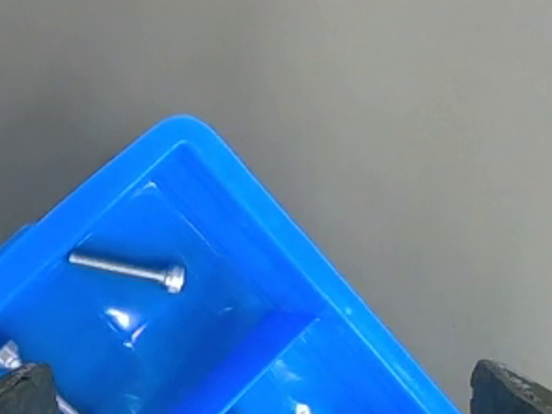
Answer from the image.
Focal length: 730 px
Depth comparison between the surface at [234, 217] and the surface at [114, 125]: which is farther? Answer: The surface at [114, 125]
For the surface at [526, 232] and the surface at [207, 247], which is farther from the camera? Answer: The surface at [526, 232]
How far away from the viewer does the surface at [219, 165] sit? Answer: 244 mm
How far away from the viewer does the surface at [34, 316] sit? Answer: 293 mm
How far are the surface at [114, 125] and the surface at [34, 316] from each other? Answer: 88 mm
How far does the camera sit from the surface at [62, 47]? Answer: 315 mm
